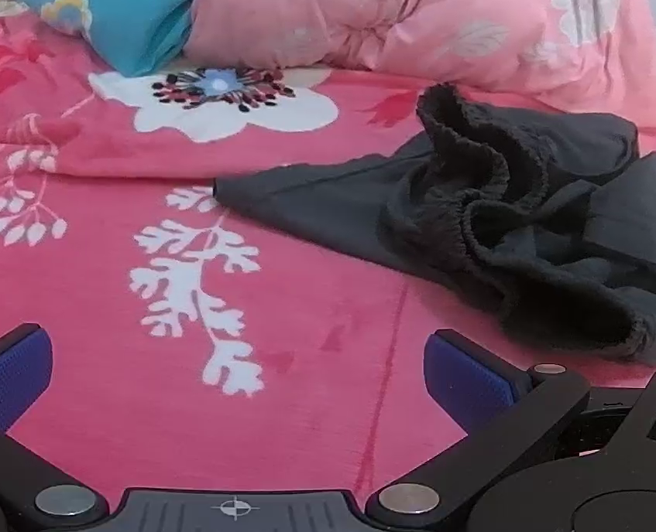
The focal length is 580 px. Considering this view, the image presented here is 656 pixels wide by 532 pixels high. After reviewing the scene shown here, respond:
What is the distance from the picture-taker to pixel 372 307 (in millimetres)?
302

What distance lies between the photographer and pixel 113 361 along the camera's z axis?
24.4 cm

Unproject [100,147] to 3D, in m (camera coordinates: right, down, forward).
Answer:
(-0.159, -0.083, 0.381)

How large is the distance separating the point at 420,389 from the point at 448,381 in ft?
0.449

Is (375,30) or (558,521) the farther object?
(375,30)

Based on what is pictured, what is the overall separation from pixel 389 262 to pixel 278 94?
0.244 m

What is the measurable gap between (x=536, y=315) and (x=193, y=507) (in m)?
0.254

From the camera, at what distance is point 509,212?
305 millimetres

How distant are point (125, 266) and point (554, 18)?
1.587 feet

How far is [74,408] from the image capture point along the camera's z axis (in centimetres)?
21.9

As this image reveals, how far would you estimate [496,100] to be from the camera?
1.864 ft

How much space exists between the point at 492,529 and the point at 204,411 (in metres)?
0.190

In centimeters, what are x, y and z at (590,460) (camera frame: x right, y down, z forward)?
(3.7, 2.7, 7.2)

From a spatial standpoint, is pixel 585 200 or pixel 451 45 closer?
pixel 585 200

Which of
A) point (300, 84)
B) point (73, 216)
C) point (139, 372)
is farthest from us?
point (300, 84)

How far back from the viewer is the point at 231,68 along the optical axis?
1.768 ft

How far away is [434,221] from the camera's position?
30.8 centimetres

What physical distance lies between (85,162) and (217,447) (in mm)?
231

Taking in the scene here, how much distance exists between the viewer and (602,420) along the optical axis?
0.291ft

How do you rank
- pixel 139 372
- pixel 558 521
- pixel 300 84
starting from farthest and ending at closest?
1. pixel 300 84
2. pixel 139 372
3. pixel 558 521

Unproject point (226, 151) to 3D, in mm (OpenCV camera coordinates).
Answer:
(-72, -81, 404)

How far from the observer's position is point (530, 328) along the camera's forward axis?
0.937 ft

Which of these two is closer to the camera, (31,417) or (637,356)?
(31,417)
